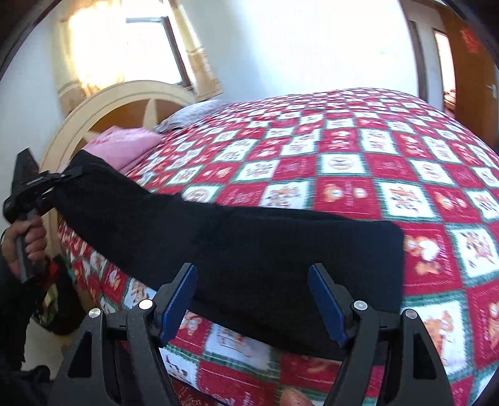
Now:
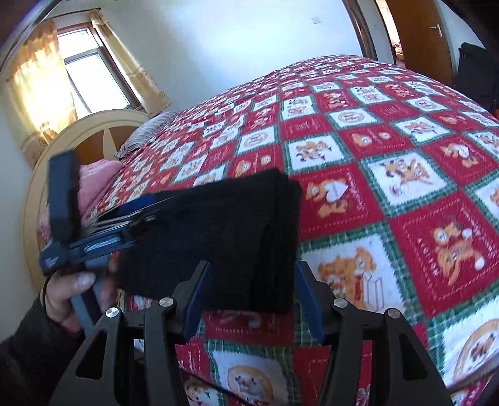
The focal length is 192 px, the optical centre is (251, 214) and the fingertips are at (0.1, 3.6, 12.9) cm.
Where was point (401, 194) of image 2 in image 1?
[475, 267]
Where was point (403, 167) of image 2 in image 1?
[476, 241]
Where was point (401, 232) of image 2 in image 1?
[472, 302]
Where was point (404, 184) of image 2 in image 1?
[477, 258]
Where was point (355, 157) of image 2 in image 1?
[442, 219]
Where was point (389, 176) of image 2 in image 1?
[468, 247]
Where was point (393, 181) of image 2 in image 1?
[470, 253]
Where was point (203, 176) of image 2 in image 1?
[280, 185]
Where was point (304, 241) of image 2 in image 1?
[406, 296]
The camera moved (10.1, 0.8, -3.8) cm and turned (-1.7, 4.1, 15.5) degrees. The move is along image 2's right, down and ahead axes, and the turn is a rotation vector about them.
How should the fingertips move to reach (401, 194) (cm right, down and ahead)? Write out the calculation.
In image 1: (475, 267)
Lens distortion: too large to triangulate
Depth ~ 14.6 cm
Right of the camera ~ 14.7 cm
Down from the camera ~ -2.0 cm
From the fingertips = (right, down, depth) - fingertips = (14.7, -2.0, 14.6) - (0.1, 3.6, 12.9) = (14.6, -5.6, 1.7) cm
Between the fingers? no
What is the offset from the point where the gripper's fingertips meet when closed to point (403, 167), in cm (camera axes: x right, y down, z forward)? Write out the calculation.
In image 1: (476, 241)
Lens distortion: too large to triangulate
Depth ~ 16.1 cm
Right of the camera ~ 17.0 cm
Down from the camera ~ -5.3 cm
From the fingertips = (right, down, depth) - fingertips = (17.0, -5.3, 16.1) - (0.1, 3.6, 12.9) = (16.9, -8.9, 3.2) cm
Between the fingers? no
